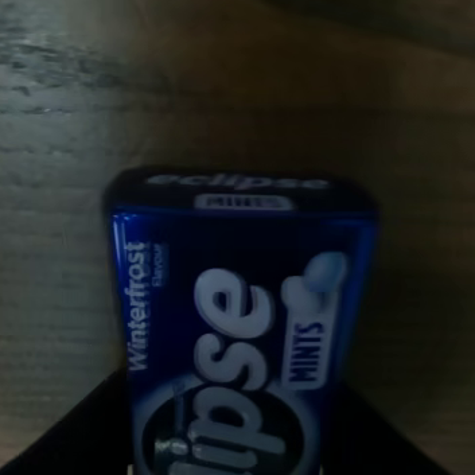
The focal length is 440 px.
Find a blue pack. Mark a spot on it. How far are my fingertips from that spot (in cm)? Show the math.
Where the fingertips would meet: at (233, 372), depth ≈ 9.9 cm
Blue pack: at (241, 246), depth ≈ 6.2 cm
Forward = object depth - fingertip depth = 6.2 - 9.9 = -3.7 cm
Right of the fingertips ≈ 0.1 cm
Down from the fingertips ≈ -2.9 cm
Distance = √(forward² + right² + down²) = √((-3.7)² + 0.1² + (-2.9)²) = 4.7 cm
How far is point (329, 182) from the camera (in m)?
0.08
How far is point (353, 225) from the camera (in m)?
0.06
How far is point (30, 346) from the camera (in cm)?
9.3
